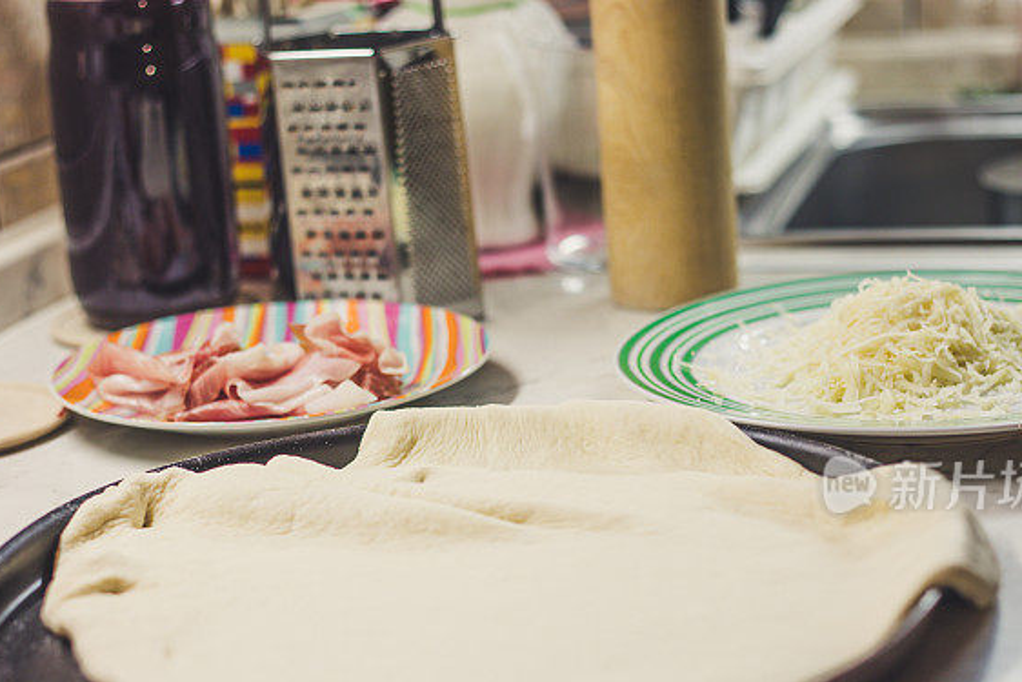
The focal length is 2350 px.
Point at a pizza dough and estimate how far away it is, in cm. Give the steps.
Location: (488, 606)
Endpoints: (51, 628), (990, 570)
Apparent size = √((990 − 51)² + (628 − 570)²) = 941 px
Real size ≈ 33.0 cm
Distance from the camera = focal length × real size / apparent size = 2350 × 33.0 / 941 = 82.4 cm
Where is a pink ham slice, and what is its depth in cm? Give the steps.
Location: (295, 381)
Endpoints: (230, 395), (357, 362)
Apparent size = √((357 − 230)² + (395 − 362)²) = 131 px
Real size ≈ 5.9 cm
Distance from the camera = focal length × real size / apparent size = 2350 × 5.9 / 131 = 105.8 cm
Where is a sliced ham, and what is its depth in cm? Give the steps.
Location: (253, 375)
Endpoints: (97, 386), (406, 364)
Apparent size = √((406 − 97)² + (386 − 364)²) = 310 px
Real size ≈ 14.0 cm
Distance from the camera = focal length × real size / apparent size = 2350 × 14.0 / 310 = 106.1 cm
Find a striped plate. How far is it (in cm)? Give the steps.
Location: (271, 322)
Endpoints: (50, 381), (486, 337)
Apparent size = √((486 − 50)² + (381 − 337)²) = 438 px
Real size ≈ 21.1 cm
Distance from the camera = focal length × real size / apparent size = 2350 × 21.1 / 438 = 113.2 cm
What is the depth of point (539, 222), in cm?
136.7
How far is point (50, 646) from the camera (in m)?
0.846
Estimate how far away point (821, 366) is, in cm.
102.3
